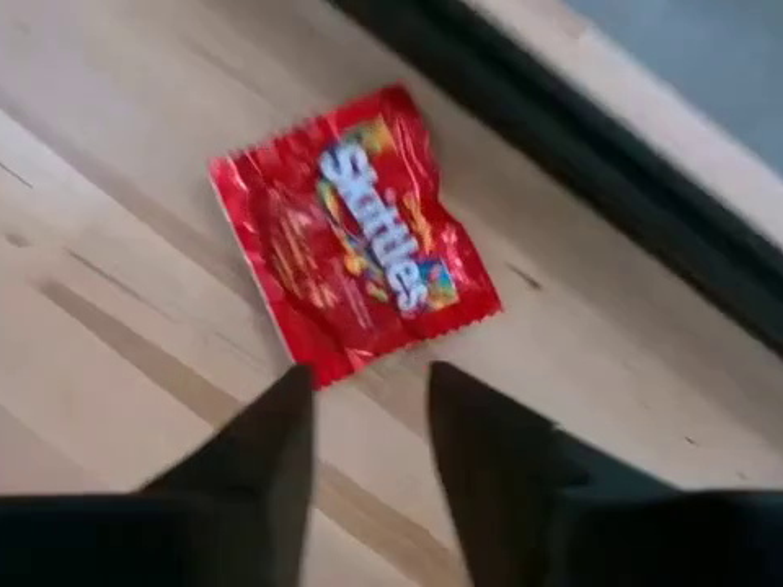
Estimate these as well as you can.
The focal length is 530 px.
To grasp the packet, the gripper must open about 65 mm.
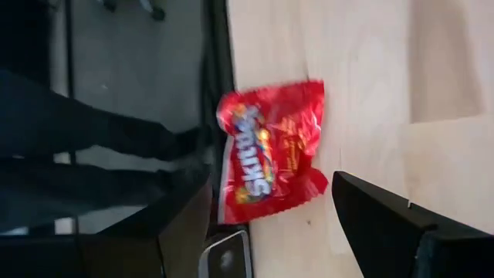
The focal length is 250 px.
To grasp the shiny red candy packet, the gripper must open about 56 mm.
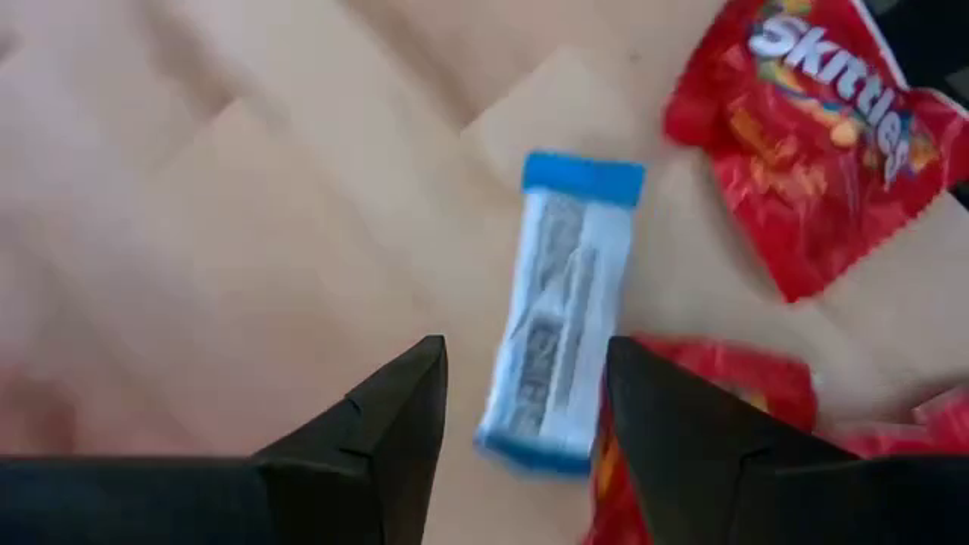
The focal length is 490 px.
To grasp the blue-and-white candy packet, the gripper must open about 30 mm.
